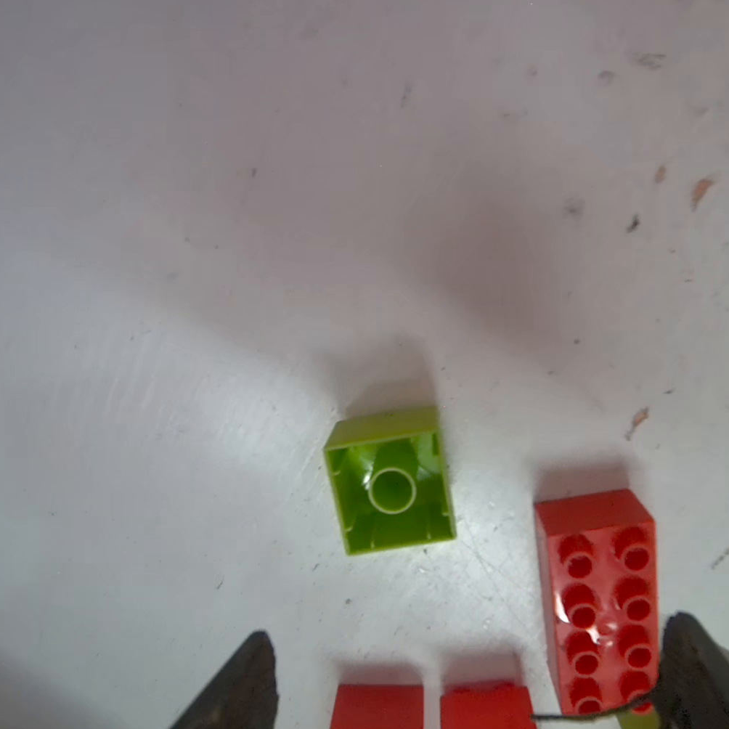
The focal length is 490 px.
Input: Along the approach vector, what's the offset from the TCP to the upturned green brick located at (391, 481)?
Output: Estimated 5.1 cm.
